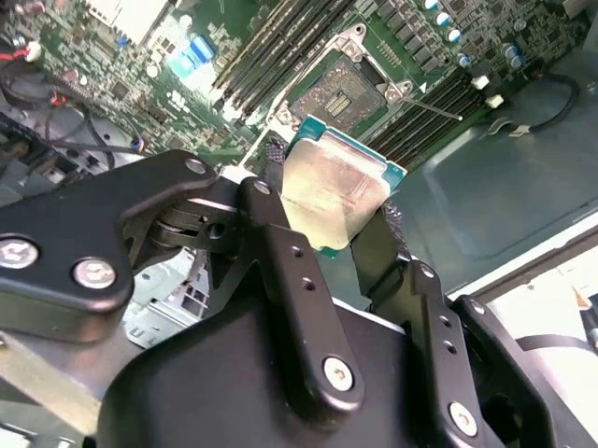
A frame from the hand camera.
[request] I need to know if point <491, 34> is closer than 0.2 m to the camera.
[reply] no
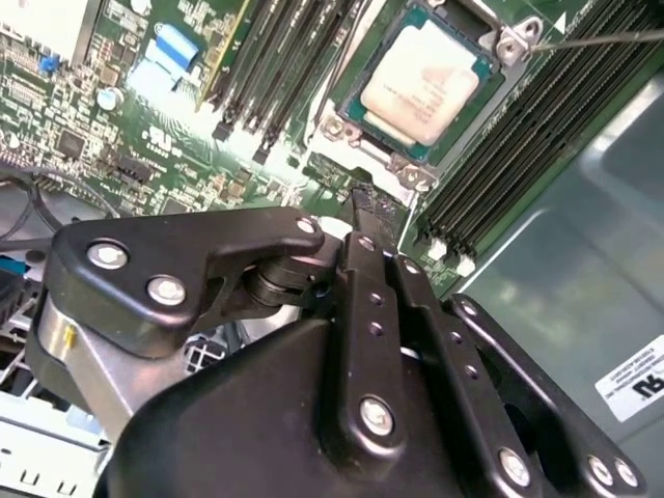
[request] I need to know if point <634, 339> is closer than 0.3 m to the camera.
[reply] yes
